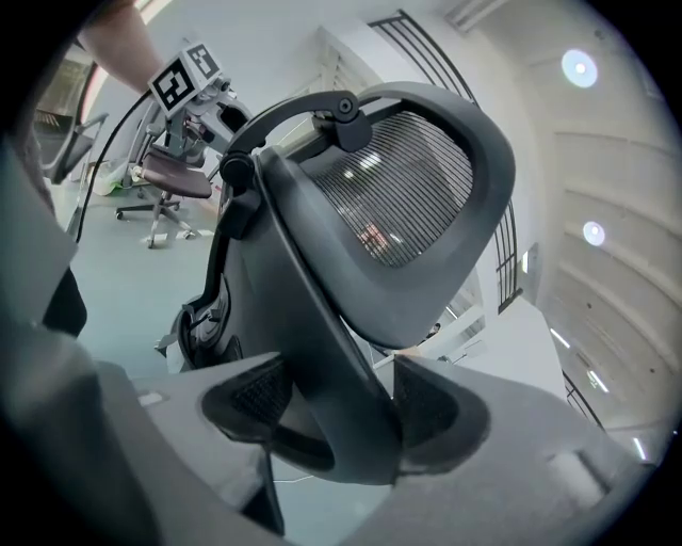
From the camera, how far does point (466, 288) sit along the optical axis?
3662mm

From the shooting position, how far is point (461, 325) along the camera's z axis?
9.609 feet

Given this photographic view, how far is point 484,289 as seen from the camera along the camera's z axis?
7.995ft

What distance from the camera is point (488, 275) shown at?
2.285 m

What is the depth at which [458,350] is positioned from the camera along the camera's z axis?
3.254 meters

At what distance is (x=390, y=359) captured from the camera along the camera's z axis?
7.368ft

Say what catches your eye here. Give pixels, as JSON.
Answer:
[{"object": "dark strut", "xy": [320, 352]}, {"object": "backrest", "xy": [393, 203]}]

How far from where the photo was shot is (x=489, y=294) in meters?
2.541

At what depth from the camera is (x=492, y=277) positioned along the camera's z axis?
2.330 metres
